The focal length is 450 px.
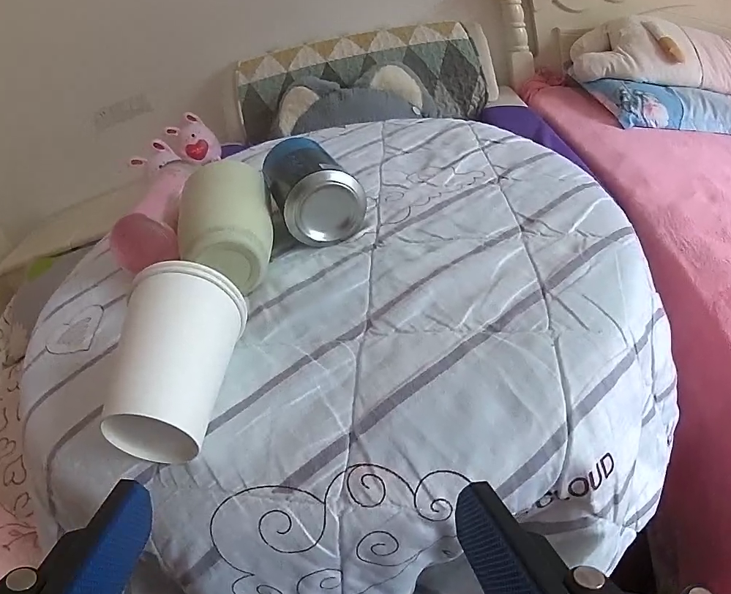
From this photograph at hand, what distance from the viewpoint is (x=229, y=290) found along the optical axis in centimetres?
24.3

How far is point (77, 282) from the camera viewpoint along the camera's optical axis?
0.405 m

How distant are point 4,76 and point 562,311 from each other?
2.014 m

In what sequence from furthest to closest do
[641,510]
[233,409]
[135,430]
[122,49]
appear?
[122,49] → [641,510] → [233,409] → [135,430]

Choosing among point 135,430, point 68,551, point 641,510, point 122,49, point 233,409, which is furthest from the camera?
point 122,49

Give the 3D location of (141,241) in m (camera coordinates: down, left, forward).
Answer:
(-0.052, 0.188, 0.352)

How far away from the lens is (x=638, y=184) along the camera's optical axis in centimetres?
66.3

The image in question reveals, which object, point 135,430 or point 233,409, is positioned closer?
point 135,430

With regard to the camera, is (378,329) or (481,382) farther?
(378,329)

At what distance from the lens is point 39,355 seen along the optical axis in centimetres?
31.7

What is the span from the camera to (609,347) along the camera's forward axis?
0.734ft

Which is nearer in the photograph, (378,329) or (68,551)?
(68,551)

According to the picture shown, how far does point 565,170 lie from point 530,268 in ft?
0.587

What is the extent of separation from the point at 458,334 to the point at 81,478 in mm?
235

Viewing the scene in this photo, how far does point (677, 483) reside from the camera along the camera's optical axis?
445 mm

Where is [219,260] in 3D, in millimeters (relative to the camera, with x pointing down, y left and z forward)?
(-27, 97, 295)

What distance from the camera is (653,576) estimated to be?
1.538 ft

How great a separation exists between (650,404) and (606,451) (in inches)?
4.11

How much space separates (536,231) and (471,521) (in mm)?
254

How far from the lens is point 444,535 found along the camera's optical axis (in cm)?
18.7

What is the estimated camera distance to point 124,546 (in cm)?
8.2

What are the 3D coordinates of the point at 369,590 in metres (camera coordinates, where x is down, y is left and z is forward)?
(0.154, -0.006, 0.204)

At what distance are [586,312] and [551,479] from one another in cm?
10.1
